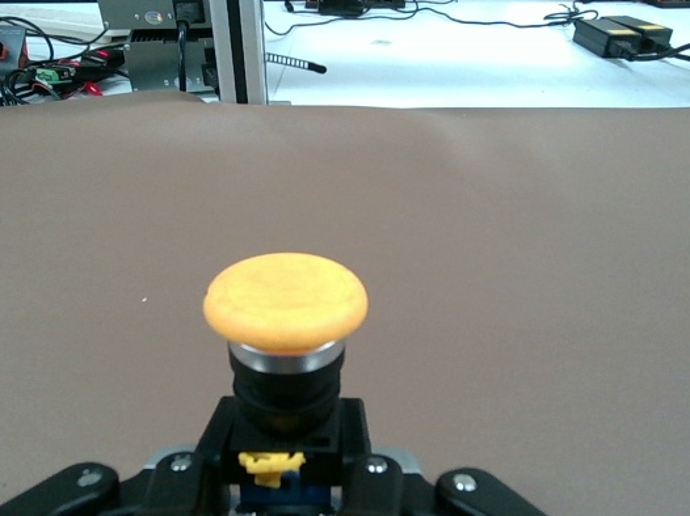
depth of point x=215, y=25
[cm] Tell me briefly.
Close to 47.9 cm.
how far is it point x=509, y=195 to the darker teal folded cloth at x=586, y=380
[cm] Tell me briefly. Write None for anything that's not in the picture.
None
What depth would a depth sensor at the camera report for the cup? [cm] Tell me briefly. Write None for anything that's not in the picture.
None
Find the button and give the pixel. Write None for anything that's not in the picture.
x=287, y=300
